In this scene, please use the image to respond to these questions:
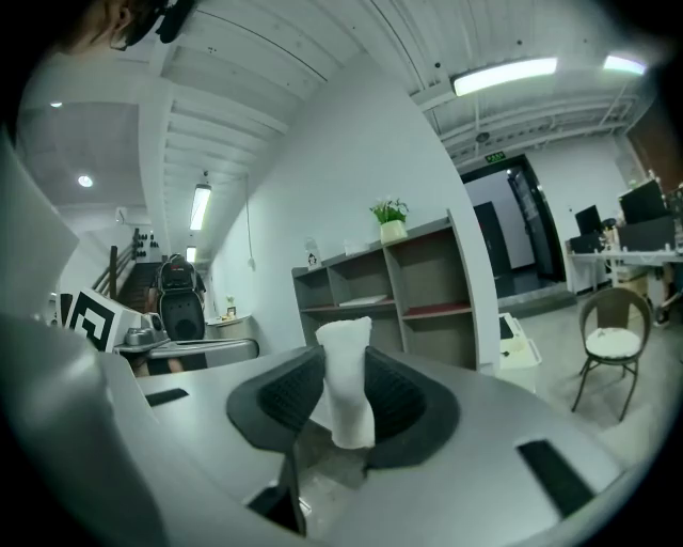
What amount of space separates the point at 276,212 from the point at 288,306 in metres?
0.806

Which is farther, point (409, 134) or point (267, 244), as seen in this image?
point (267, 244)

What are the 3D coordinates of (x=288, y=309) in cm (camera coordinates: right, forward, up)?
(-45.2, 125.2, -31.7)

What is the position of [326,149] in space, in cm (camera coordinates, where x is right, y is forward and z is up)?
(-11.8, 89.6, 78.3)

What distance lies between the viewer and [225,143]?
4.070ft

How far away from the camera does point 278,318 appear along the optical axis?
1.387 metres

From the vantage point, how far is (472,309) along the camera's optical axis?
0.406 m

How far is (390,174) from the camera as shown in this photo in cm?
66.2

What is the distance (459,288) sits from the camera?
0.523 metres

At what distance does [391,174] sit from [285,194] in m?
0.899

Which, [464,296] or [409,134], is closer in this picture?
[464,296]

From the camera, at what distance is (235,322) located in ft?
4.297

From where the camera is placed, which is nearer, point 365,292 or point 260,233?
point 365,292

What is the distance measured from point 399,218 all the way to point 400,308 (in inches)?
13.07

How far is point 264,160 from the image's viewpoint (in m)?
1.490

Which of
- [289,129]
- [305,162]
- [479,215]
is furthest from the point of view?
[479,215]

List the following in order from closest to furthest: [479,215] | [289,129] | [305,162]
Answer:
[305,162] → [289,129] → [479,215]

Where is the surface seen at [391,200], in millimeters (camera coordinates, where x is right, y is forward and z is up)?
(168, 541, 251)

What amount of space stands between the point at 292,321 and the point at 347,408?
1.238 m

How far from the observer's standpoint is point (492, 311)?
44.9cm

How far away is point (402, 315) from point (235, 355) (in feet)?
1.791

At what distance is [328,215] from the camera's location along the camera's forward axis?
0.916 m

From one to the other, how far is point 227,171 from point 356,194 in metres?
2.027
